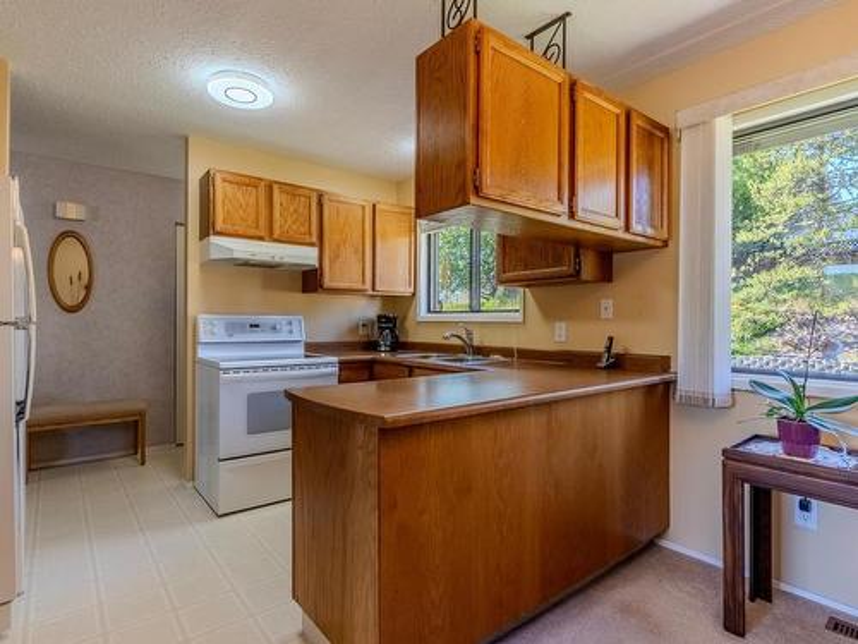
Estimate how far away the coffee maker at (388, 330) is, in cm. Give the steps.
Endpoints: (387, 313), (387, 351)
Physical size ≈ 34.9 cm
Size in the image = 351 - 313 = 38 px
Focal length ≈ 480 px
Depth = focal length · physical size / size in the image = 480 · 34.9 / 38 = 440.8 cm
